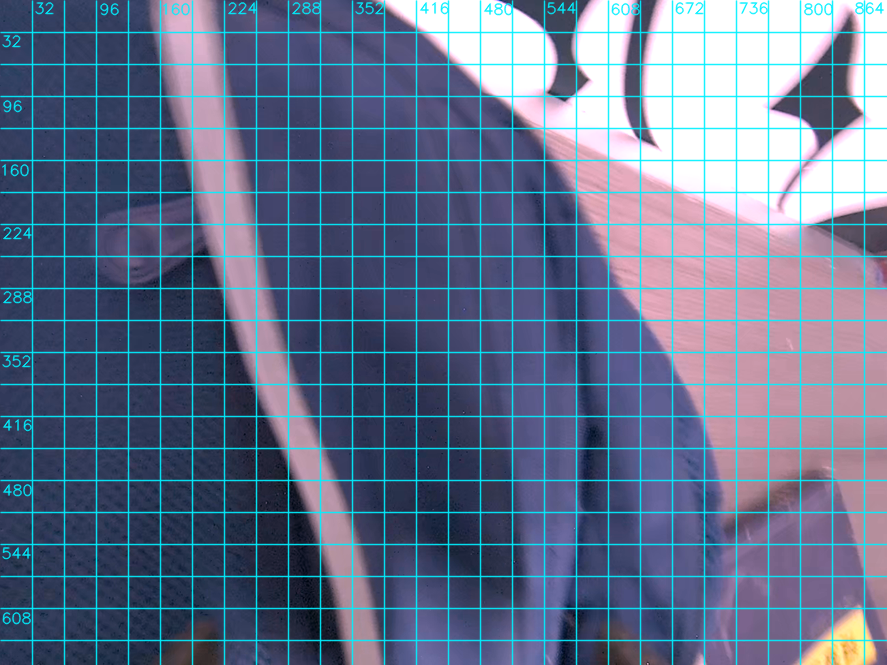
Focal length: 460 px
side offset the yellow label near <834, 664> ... right by 293 millimeters
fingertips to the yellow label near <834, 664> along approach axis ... 130 millimeters
